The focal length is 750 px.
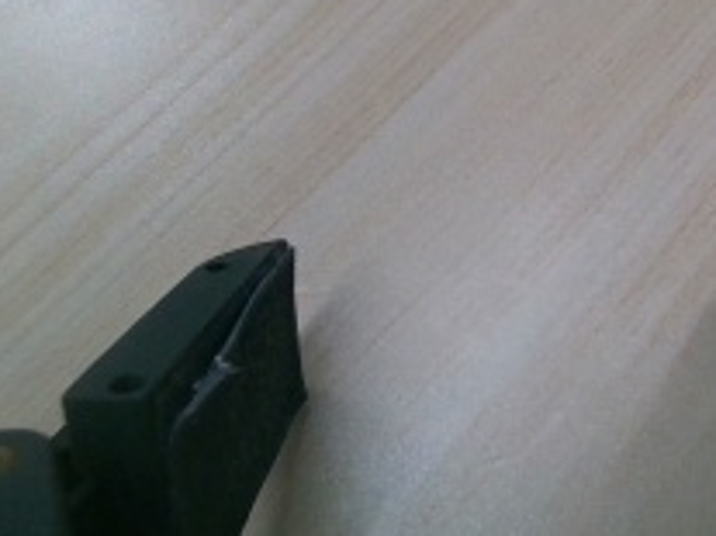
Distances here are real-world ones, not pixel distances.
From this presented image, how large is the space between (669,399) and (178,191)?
8.3 centimetres

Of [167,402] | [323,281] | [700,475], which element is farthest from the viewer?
[323,281]

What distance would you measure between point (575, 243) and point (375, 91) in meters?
0.046

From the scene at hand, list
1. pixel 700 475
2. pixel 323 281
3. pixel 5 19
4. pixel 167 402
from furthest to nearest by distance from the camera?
pixel 5 19
pixel 323 281
pixel 700 475
pixel 167 402

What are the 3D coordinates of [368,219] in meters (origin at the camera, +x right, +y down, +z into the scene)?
(0.002, -0.008, 0.121)

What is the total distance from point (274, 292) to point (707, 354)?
2.42 inches

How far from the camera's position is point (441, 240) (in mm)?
117

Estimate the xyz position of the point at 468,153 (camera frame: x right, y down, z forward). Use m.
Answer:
(0.019, -0.019, 0.124)

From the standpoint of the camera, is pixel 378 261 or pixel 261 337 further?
pixel 378 261

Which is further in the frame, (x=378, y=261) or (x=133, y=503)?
(x=378, y=261)

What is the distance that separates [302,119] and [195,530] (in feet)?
0.260

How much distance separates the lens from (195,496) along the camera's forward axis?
0.069 meters

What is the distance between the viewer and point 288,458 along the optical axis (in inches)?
4.15

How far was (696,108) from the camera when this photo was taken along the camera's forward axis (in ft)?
0.397

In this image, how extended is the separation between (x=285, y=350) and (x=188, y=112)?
6.3 cm

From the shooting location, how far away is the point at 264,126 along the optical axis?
0.435ft

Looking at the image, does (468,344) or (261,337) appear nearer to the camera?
(261,337)

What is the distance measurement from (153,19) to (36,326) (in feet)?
0.206

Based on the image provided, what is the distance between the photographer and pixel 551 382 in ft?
0.340

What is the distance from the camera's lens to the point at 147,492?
0.066 meters

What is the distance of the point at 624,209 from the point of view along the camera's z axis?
0.114 meters

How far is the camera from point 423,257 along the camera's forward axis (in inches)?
4.57

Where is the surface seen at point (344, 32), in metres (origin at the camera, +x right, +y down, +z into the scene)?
(-0.002, -0.044, 0.140)
